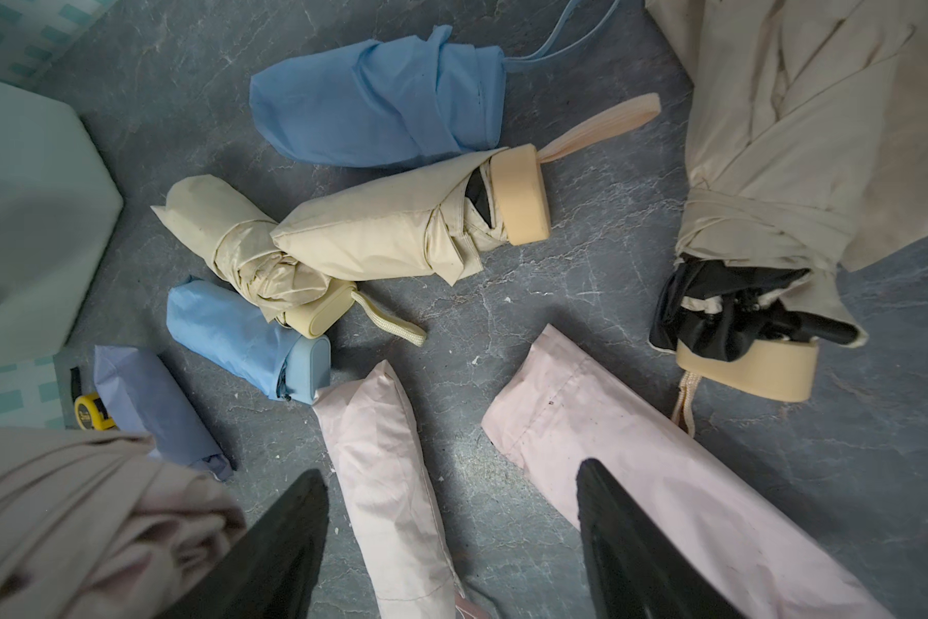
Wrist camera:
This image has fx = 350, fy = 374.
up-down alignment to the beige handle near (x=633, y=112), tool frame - Up 3.5 inches
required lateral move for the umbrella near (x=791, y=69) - Right
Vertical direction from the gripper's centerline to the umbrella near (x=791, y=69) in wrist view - Up
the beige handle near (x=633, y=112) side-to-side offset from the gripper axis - Right 3.3 inches
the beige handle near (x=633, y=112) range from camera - 6.2 inches
